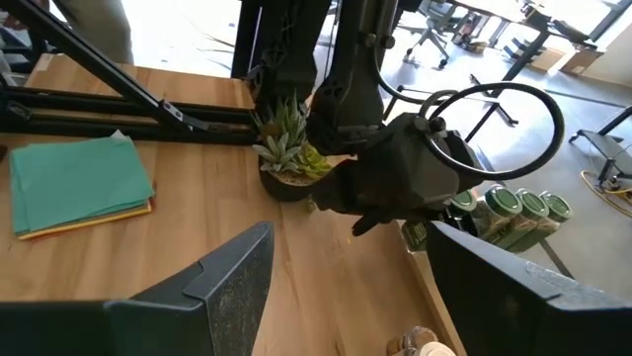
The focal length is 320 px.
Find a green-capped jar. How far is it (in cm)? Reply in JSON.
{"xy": [534, 213], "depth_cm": 40.1}
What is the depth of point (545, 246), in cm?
186.6
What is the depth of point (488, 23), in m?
3.533
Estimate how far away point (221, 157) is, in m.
0.500
